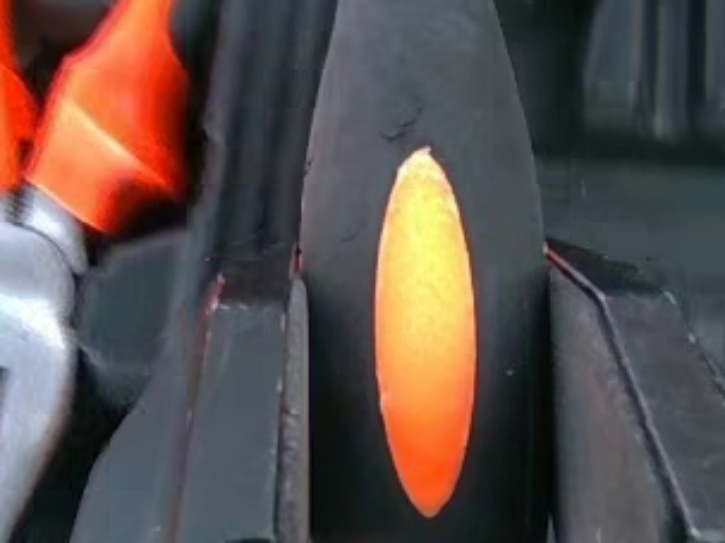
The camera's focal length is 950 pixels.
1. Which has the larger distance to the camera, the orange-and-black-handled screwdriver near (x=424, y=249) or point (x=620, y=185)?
point (x=620, y=185)
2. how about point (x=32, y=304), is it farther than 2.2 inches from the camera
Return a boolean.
true
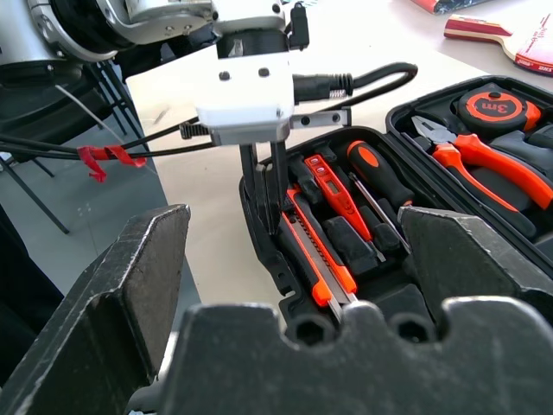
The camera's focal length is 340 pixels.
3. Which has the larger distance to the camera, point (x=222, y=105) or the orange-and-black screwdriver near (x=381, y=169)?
orange-and-black screwdriver near (x=381, y=169)
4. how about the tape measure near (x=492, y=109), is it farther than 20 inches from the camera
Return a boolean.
false
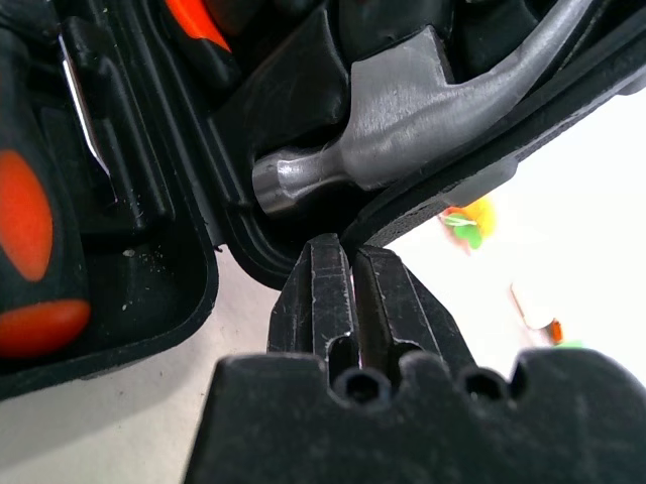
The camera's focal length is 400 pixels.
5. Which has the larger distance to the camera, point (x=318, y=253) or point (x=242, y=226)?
point (x=242, y=226)
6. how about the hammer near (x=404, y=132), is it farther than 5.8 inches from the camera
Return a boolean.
false
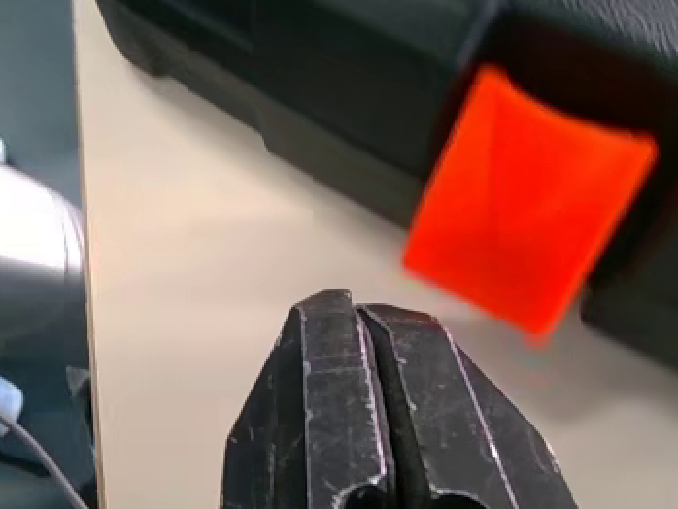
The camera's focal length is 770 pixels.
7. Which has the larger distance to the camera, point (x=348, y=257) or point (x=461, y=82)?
point (x=348, y=257)
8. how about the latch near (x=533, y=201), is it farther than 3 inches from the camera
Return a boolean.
true
